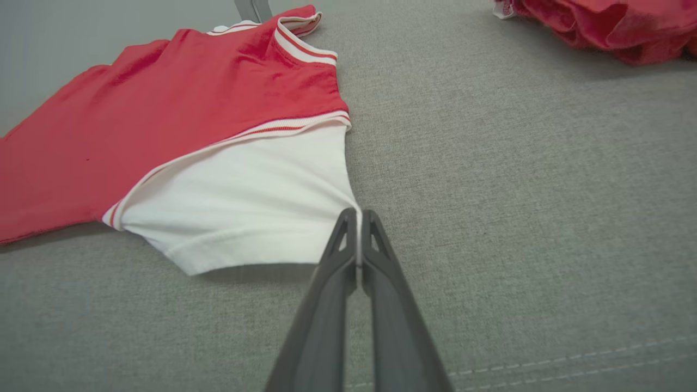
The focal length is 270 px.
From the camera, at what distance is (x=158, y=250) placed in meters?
0.160

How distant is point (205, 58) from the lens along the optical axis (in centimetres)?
27.1

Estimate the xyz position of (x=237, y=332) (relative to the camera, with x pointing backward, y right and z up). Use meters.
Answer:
(-0.124, -0.051, -0.065)

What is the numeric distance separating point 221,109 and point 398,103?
0.449 feet

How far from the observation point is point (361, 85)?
218 millimetres

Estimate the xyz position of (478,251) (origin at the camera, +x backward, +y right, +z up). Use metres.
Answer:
(-0.123, 0.061, -0.027)

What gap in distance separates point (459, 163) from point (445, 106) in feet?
0.172

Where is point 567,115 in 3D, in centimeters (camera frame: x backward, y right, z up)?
(-16.0, 13.4, 4.7)

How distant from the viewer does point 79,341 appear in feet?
0.449

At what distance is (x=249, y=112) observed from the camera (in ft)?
0.657

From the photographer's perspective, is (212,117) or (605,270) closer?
(605,270)

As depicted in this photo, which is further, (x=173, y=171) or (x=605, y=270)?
(x=173, y=171)

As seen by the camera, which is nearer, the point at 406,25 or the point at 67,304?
the point at 67,304

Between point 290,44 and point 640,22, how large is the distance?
244 mm

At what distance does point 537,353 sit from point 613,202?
0.081m

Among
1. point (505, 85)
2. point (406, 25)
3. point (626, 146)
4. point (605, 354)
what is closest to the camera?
point (605, 354)

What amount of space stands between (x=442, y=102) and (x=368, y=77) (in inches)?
2.72

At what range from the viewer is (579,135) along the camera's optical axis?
148 millimetres

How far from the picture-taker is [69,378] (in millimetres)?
128

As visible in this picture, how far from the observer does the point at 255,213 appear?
140 millimetres

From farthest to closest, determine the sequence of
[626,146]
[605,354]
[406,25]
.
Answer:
[406,25] > [626,146] > [605,354]

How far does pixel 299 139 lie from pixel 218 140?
5.6cm

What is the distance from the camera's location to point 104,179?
0.619 ft
